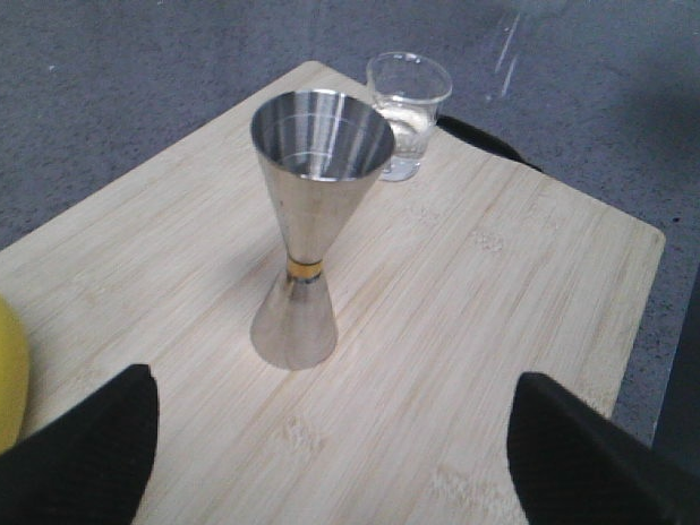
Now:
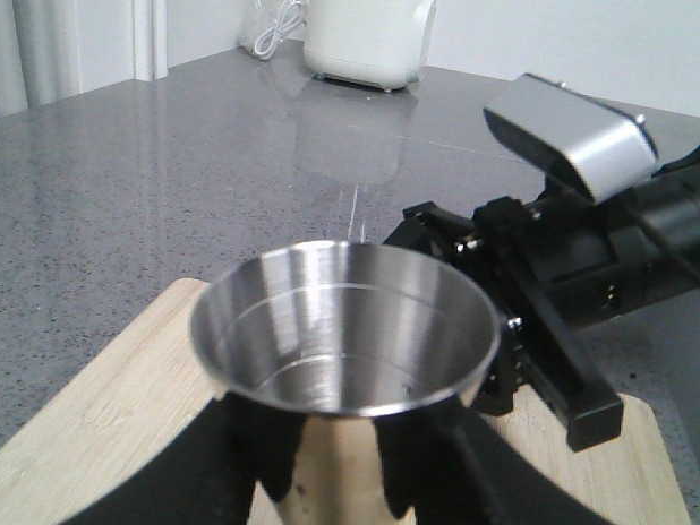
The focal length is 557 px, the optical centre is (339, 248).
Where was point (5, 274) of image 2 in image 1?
[185, 35]
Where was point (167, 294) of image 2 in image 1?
[296, 71]
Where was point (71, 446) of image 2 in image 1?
[215, 153]
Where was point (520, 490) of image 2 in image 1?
on the gripper
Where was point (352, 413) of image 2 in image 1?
moved
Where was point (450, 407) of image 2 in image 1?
on the gripper
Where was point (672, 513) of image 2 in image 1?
[630, 302]
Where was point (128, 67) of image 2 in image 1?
out of view
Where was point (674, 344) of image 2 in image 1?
out of view
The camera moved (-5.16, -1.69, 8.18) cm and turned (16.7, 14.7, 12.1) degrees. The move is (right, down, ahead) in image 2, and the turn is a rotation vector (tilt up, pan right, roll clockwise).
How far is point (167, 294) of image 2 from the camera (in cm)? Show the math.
Match in image 1: (296, 71)
Lens distortion: small
Corrected for the turn = (296, 71) rotated by (-16.7, -14.7, -12.1) degrees = (131, 262)
Parallax in x = 131 − 167 = -36 px
Pixels from centre = 131 − 339 = -208 px
Depth = (focal length × move right − pixels from centre × move ahead) / parallax = (557 × (-5.16) − (-208) × 8.18) / (-36) = (-2874.12 − (-1701.44)) / (-36) = -1172.68 / (-36) = 32.6 cm
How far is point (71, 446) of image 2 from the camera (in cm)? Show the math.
Match in image 1: (215, 153)
Lens distortion: small
Corrected for the turn = (215, 153) rotated by (-16.7, -14.7, -12.1) degrees = (51, 362)
Parallax in y = 362 − 446 = -84 px
Pixels from centre = 362 − 248 = 114 px
Depth = (focal length × move down − pixels from centre × move ahead) / parallax = (557 × (-1.69) − 114 × 8.18) / (-84) = (-941.33 − 932.52) / (-84) = -1873.85 / (-84) = 22.3 cm
